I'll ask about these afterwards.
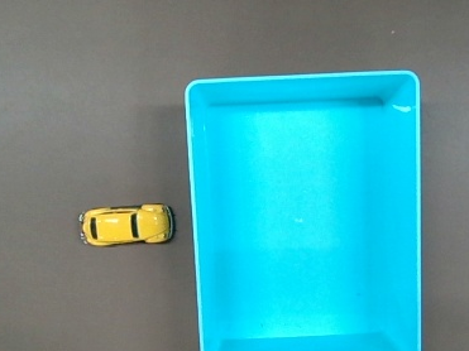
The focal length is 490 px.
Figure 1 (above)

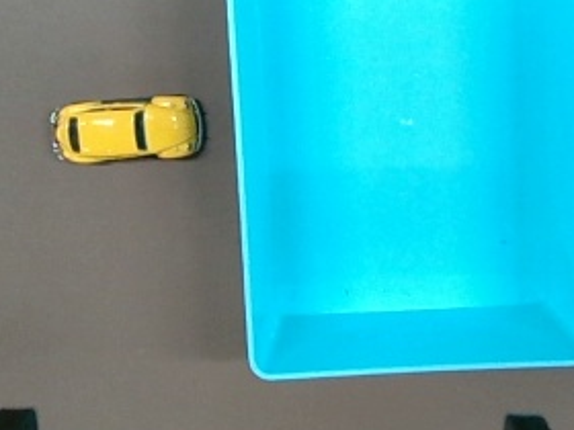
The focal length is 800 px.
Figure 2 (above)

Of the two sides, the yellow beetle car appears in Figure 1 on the left.
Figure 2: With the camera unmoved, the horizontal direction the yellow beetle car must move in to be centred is right.
